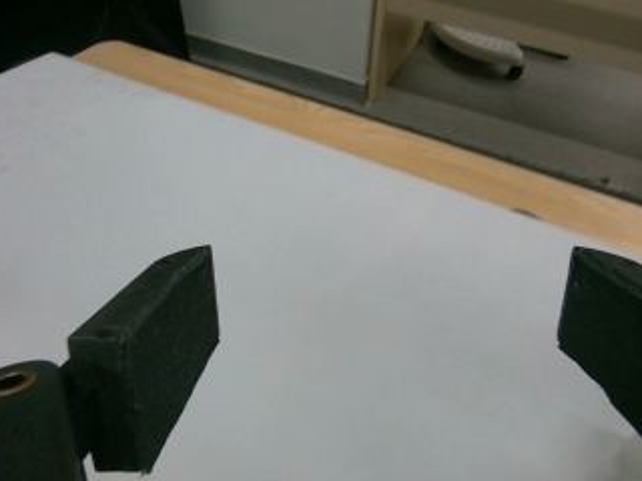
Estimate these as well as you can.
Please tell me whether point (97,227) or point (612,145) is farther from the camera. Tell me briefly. Point (612,145) is deeper.
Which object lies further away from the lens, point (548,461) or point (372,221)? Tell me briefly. It's point (372,221).
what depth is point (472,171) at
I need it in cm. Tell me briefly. Looks like 42.0cm.
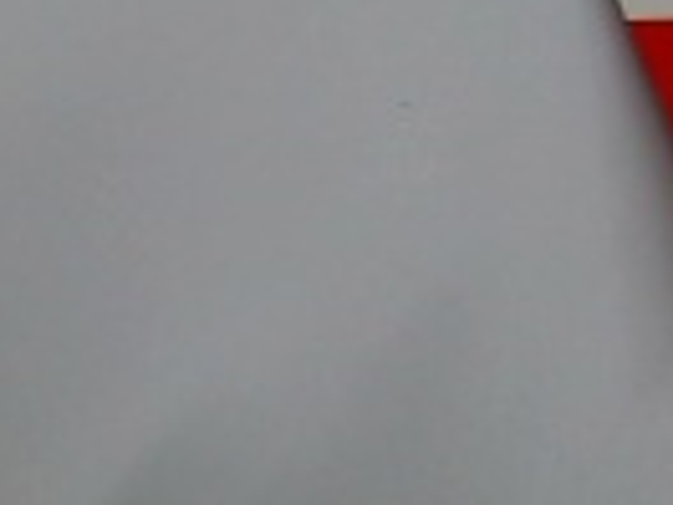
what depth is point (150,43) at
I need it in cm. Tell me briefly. Looks like 18.8cm.
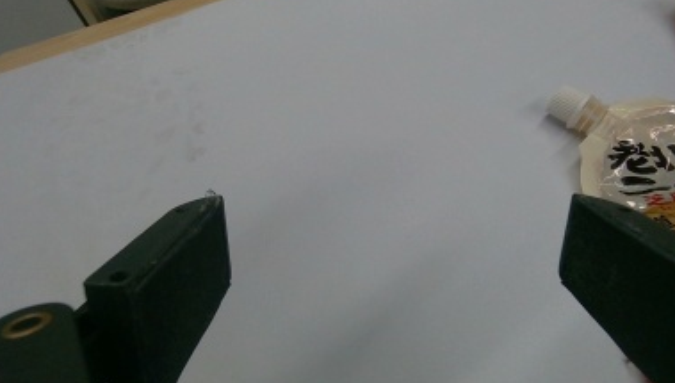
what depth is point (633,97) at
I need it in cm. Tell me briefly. Looks like 22.2cm.
